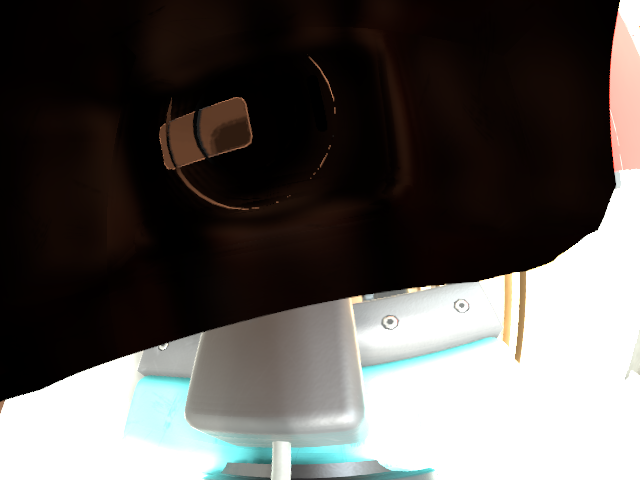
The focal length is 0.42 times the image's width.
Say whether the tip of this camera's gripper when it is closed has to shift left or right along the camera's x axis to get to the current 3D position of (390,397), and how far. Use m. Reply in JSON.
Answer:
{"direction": "right", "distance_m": 0.021}

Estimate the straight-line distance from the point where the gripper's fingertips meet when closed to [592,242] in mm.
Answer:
292

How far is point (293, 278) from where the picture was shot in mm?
27

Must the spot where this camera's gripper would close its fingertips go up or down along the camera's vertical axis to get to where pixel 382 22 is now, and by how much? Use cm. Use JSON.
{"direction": "up", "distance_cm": 2.5}

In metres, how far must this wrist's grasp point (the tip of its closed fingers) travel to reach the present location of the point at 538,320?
0.234

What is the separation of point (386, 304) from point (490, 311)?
0.098 feet

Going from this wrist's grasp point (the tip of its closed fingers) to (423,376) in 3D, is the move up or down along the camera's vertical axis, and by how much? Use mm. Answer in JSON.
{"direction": "down", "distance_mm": 46}

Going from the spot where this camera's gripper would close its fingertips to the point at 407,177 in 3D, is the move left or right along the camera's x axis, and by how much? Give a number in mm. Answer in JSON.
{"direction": "right", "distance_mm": 24}

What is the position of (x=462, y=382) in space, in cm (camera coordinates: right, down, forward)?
(3.2, 3.2, 5.0)

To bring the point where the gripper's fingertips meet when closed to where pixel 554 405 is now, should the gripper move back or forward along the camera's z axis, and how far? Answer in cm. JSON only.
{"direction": "forward", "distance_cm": 4.9}

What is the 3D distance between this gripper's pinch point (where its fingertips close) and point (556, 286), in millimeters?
249

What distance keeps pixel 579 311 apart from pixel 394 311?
295mm

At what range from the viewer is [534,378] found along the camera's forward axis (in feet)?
0.680

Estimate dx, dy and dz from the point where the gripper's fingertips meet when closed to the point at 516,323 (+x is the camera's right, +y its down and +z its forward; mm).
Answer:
(173, 86, 23)

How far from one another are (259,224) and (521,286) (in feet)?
0.749

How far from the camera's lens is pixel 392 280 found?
2.1cm

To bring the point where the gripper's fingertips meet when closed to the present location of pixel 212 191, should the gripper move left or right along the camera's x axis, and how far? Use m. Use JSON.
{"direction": "left", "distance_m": 0.020}

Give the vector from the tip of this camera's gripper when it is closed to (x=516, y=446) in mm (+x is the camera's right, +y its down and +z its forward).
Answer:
(270, 293, 62)

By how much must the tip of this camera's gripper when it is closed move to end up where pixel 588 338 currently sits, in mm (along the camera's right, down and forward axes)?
(324, 131, 35)

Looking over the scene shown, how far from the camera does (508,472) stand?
0.228 m
